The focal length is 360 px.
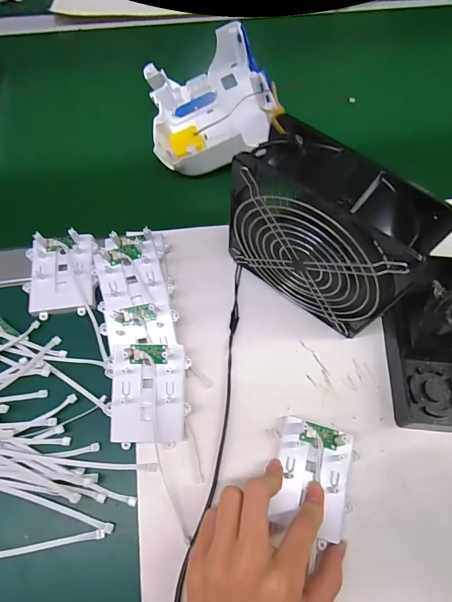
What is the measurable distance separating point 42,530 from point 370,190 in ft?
1.141

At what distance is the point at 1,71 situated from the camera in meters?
0.493

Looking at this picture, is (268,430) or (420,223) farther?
(268,430)

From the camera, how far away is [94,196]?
0.637 metres

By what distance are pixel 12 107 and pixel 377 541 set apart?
65.1 centimetres

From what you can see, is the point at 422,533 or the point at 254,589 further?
the point at 422,533

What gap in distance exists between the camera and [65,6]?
1.821ft

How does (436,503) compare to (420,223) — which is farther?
(436,503)

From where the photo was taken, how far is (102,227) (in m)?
0.662

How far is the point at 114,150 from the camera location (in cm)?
63.8

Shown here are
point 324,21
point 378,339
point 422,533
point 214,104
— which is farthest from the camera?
point 324,21

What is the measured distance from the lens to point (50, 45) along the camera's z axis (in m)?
0.537

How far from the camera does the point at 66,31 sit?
1.796ft

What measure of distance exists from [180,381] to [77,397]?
0.094 metres

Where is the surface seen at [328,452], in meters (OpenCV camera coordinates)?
(0.085, 0.125, 0.297)

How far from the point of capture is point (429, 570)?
27.2 centimetres

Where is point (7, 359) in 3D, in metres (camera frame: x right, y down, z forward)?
(-0.200, 0.054, 0.331)

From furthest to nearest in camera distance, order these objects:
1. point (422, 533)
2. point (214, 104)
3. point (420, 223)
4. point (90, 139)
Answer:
point (90, 139) > point (214, 104) > point (422, 533) > point (420, 223)

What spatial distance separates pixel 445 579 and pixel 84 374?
0.331m

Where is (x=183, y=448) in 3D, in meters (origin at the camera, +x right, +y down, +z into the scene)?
(-0.036, 0.125, 0.305)

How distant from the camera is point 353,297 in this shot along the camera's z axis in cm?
28.2

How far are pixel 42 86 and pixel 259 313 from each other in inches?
18.84

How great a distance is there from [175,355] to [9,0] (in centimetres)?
64.7
